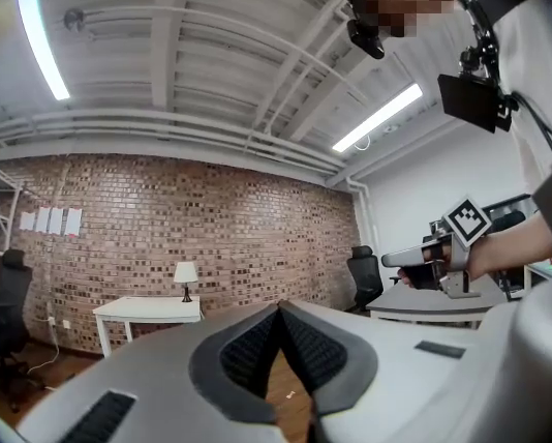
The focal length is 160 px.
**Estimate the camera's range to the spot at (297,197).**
2367 mm.

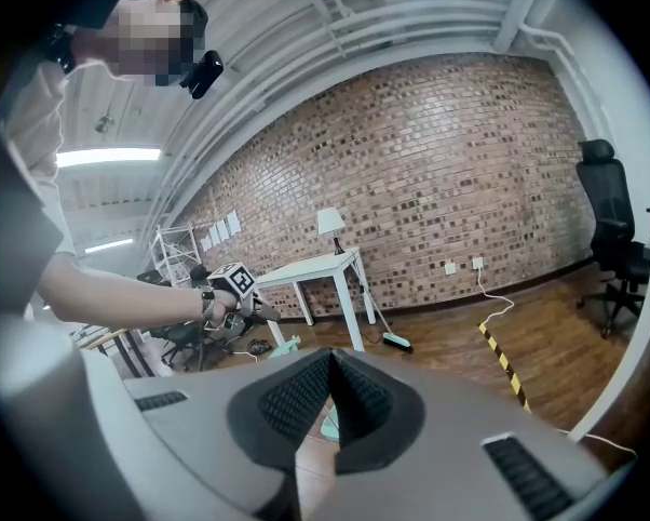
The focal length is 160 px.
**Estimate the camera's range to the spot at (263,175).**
1625 mm.

